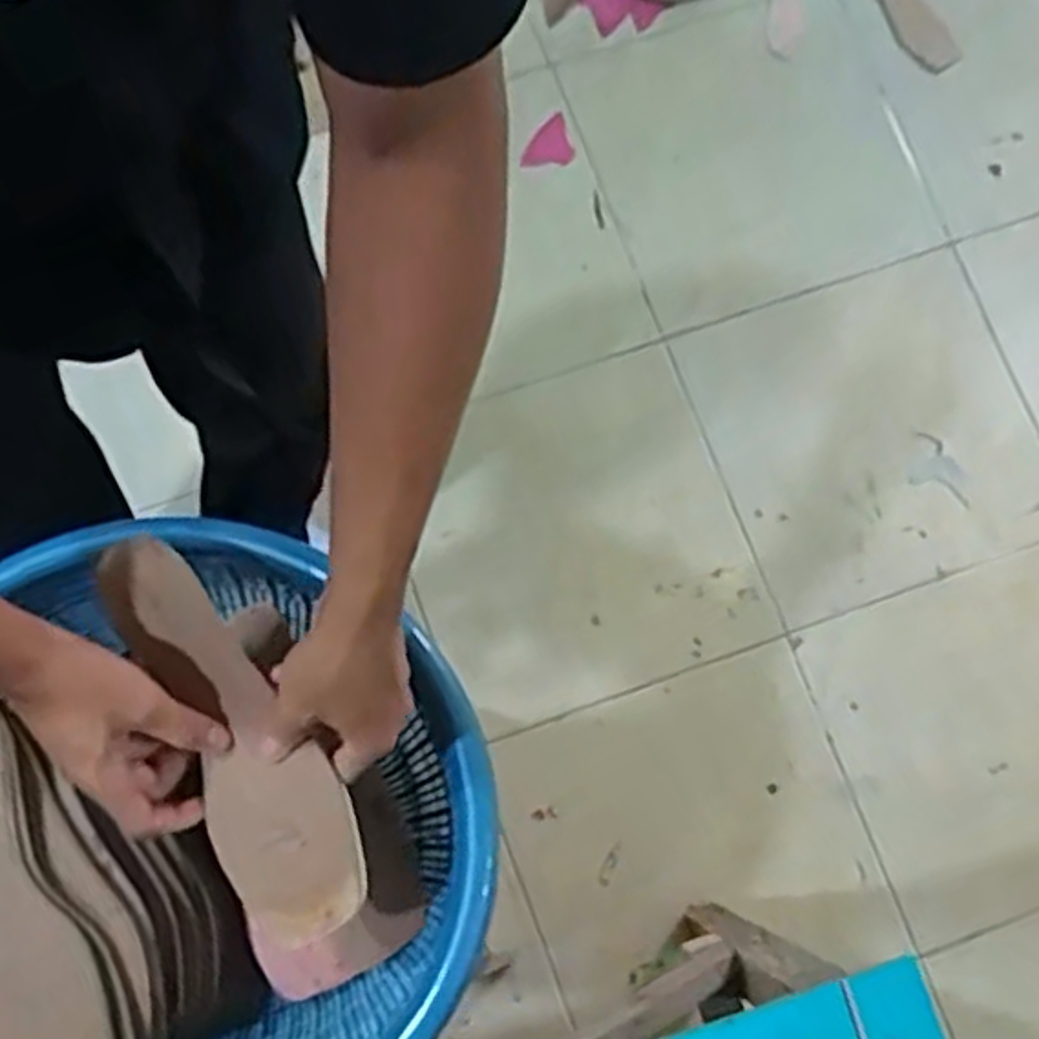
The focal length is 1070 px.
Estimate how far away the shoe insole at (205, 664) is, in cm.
59.6
